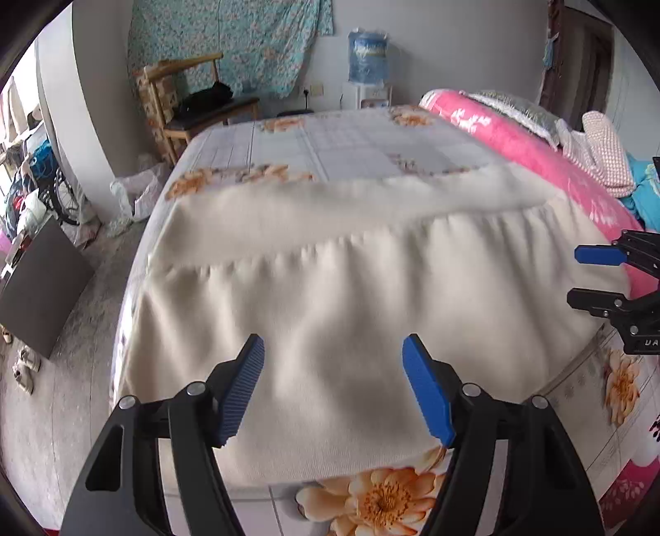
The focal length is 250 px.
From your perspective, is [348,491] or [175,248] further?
[175,248]

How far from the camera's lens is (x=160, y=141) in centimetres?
115.8

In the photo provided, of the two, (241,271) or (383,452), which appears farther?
(241,271)

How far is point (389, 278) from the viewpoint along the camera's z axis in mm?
153

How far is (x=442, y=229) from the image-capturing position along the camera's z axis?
0.533 feet

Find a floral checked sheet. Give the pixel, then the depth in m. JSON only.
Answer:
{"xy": [351, 140], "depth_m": 0.368}

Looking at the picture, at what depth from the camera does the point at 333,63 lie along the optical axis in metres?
1.259

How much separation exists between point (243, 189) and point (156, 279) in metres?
0.110

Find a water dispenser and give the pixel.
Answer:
(367, 62)

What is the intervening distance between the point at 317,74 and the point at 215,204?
1709 mm

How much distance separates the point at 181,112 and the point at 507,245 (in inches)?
48.87

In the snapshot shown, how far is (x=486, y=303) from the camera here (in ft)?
0.422

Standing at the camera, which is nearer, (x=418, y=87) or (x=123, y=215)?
(x=123, y=215)

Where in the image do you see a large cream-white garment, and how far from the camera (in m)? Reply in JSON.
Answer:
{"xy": [351, 289], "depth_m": 0.150}

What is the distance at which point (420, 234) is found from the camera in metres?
0.165

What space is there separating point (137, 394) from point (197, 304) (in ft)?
0.248

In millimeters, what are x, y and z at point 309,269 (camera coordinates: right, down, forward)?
(-13, -5, 164)

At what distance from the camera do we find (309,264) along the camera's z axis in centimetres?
16.6

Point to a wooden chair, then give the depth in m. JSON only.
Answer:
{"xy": [198, 121], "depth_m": 0.794}

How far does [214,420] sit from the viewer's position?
63 mm

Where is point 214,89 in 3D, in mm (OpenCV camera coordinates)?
(-545, -890, 859)

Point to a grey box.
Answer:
(41, 289)
